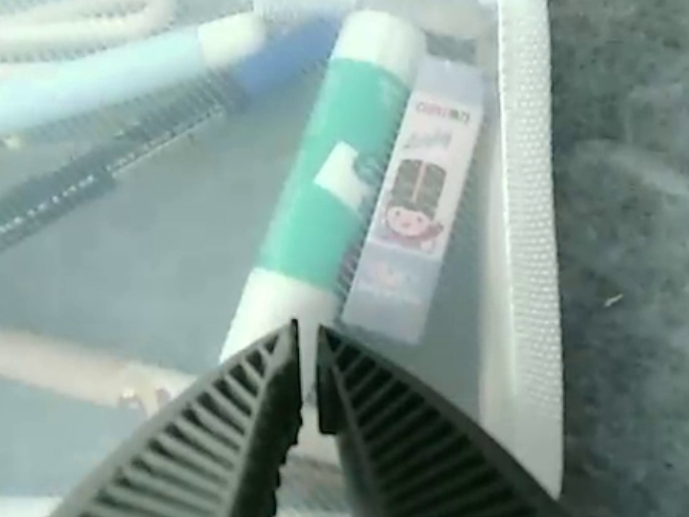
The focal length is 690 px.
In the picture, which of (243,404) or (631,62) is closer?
(243,404)

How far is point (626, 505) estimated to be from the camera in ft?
0.466

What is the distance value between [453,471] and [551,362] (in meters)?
0.049

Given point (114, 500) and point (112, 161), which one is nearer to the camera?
point (114, 500)

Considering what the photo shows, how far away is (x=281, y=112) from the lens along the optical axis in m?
0.166

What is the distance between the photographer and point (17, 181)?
168 millimetres

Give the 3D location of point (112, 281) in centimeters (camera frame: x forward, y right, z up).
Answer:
(16.3, -5.3, -0.5)

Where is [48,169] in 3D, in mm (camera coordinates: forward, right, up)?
(168, -70, 21)

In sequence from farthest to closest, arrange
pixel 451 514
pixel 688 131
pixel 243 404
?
pixel 688 131
pixel 243 404
pixel 451 514

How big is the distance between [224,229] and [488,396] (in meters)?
0.071

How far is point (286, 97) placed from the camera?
16.6 cm

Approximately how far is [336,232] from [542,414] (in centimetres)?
5.5

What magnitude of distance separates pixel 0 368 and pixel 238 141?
2.91 inches

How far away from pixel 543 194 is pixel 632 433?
5.4cm

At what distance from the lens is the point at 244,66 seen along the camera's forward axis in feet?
0.545

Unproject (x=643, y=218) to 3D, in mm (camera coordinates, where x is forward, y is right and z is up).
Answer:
(156, 68, 9)

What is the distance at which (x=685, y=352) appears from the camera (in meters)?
0.149

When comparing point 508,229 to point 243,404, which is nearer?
point 243,404

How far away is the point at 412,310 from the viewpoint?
0.144 meters

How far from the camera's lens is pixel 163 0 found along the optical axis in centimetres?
17.7

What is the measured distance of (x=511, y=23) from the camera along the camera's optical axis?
0.499 ft

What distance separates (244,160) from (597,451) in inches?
4.00

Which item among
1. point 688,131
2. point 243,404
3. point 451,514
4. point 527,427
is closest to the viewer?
point 451,514
